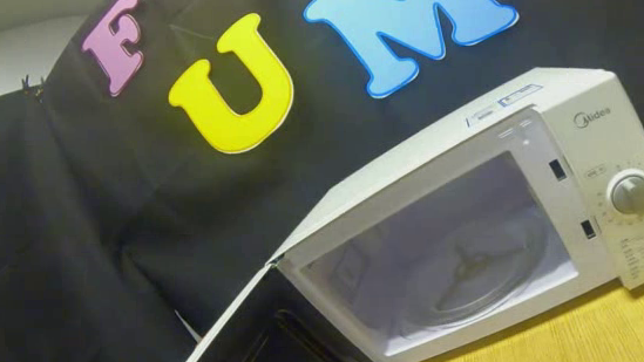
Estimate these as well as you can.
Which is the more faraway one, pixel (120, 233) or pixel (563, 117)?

pixel (120, 233)

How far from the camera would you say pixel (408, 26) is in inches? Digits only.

27.0

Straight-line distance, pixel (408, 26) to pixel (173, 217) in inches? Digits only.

28.9

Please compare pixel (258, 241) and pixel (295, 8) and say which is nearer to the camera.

pixel (295, 8)

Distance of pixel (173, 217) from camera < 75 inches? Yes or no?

Yes.

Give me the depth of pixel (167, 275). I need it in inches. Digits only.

38.0

